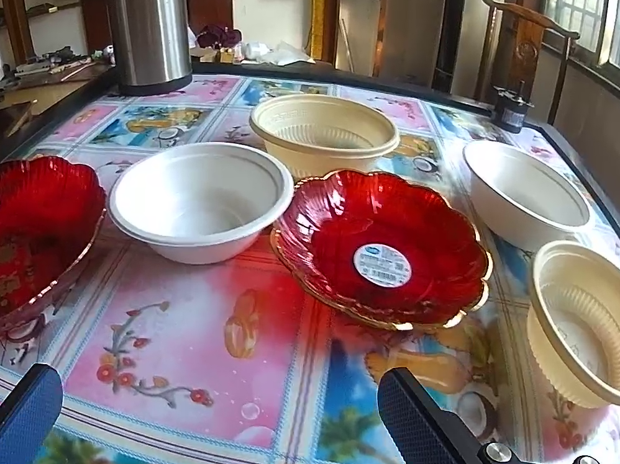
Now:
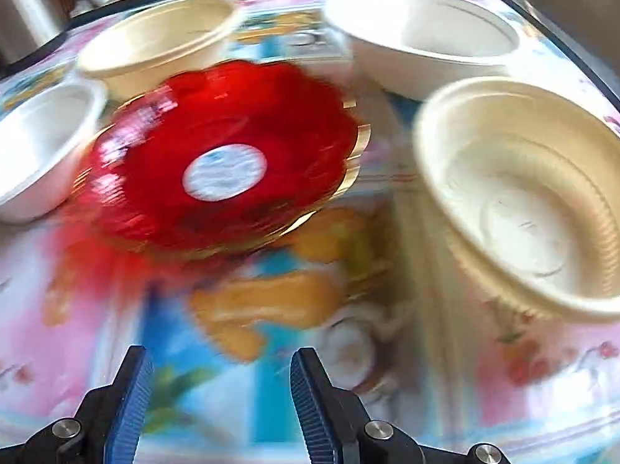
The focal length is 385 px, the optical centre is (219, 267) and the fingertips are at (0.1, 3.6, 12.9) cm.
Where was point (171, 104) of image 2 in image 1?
[342, 197]
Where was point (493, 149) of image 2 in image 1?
[561, 292]
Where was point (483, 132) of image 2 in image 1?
[557, 280]
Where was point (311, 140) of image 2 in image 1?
[450, 259]
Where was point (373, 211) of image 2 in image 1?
[486, 321]
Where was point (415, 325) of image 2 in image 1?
[511, 402]
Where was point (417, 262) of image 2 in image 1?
[512, 360]
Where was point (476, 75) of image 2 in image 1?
[559, 236]
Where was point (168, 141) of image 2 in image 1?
[339, 227]
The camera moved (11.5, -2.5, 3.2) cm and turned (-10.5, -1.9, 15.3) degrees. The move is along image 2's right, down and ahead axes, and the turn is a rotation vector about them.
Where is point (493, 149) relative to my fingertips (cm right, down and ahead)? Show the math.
In image 1: (561, 292)
Lens distortion: too large to triangulate
Depth ≈ 16.8 cm
Right of the camera ≈ 15.4 cm
Down from the camera ≈ -6.7 cm
Offset = (right, down, depth) - fingertips = (15.4, -6.7, 16.8) - (0.1, 3.6, 12.9) = (15.3, -10.3, 3.9) cm
Between the fingers? no
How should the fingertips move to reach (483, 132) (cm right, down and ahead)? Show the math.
In image 1: (557, 280)
Lens distortion: too large to triangulate
Depth ≈ 16.5 cm
Right of the camera ≈ 14.5 cm
Down from the camera ≈ -7.4 cm
Offset = (right, down, depth) - fingertips = (14.5, -7.4, 16.5) - (0.1, 3.6, 12.9) = (14.4, -11.0, 3.6) cm
Between the fingers? no
